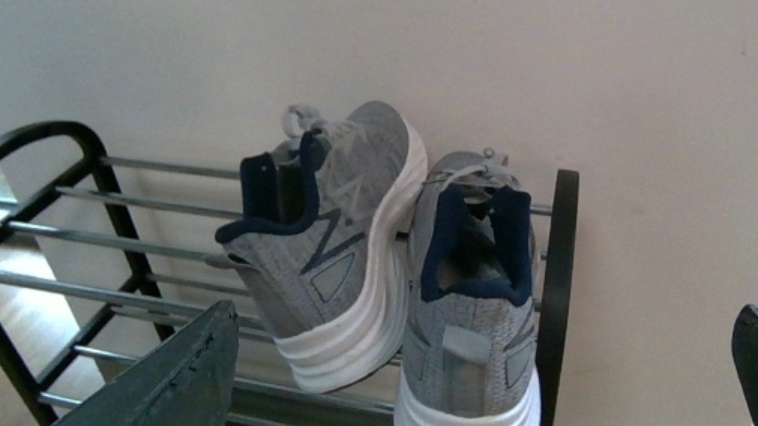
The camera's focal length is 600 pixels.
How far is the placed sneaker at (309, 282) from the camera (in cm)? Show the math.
Real span: about 16.1 cm
Opposite edges: (296, 382), (332, 123)
Span in pixels = sqrt((332 - 296)^2 + (382 - 123)^2) = 261 px
Distance = focal length * real span / span in pixels = 600 * 16.1 / 261 = 37.0 cm
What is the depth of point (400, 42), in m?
0.52
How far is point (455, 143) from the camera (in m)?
0.56
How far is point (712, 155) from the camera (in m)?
0.52
